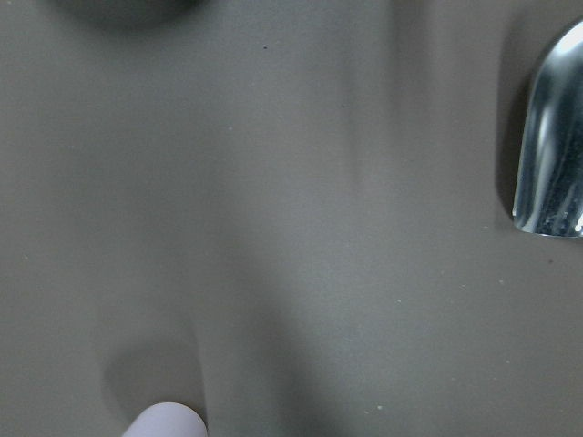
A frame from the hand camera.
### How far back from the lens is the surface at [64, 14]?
About 0.277 m from the camera.

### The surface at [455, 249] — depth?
I'd estimate 0.304 m.

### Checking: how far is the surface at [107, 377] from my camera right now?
The depth is 0.323 m.

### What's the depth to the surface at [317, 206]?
Approximately 0.299 m.

